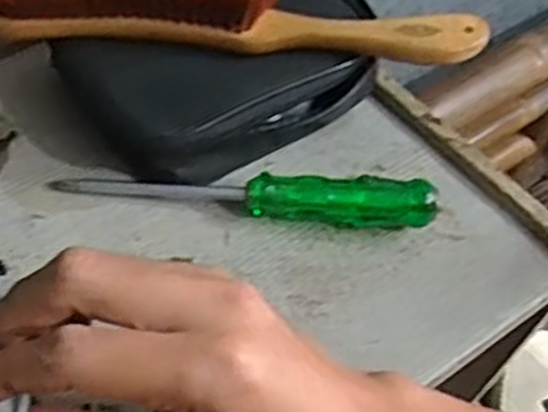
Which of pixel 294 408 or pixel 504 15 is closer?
pixel 294 408

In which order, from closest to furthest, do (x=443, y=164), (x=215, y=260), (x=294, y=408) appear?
(x=294, y=408) → (x=215, y=260) → (x=443, y=164)

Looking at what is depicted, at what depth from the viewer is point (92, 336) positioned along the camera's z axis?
0.816 feet

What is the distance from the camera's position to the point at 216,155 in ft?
1.398

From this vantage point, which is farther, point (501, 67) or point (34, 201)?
point (501, 67)

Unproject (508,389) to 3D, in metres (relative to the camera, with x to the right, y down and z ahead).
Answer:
(0.256, 0.203, 0.940)

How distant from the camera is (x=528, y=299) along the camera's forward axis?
1.401 ft

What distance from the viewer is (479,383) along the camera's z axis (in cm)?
47.1

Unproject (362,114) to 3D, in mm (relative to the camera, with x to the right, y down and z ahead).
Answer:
(50, -52, 495)

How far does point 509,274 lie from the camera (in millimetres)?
436

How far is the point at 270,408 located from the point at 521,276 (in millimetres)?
217

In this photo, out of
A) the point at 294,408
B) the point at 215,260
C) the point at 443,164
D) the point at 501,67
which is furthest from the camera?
the point at 501,67

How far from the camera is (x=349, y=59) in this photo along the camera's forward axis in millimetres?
458

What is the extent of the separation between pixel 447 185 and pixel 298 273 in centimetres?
10.5

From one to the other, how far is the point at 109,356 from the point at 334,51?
257 millimetres

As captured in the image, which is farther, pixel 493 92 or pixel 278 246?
pixel 493 92

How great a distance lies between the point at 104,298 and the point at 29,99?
0.241 metres

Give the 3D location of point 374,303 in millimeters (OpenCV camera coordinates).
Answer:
(49, 48, 412)

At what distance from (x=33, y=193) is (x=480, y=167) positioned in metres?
0.242

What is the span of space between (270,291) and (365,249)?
0.057 metres

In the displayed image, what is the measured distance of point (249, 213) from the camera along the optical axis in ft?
1.423

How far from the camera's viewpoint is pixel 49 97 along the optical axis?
467mm

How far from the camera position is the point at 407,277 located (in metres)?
0.424
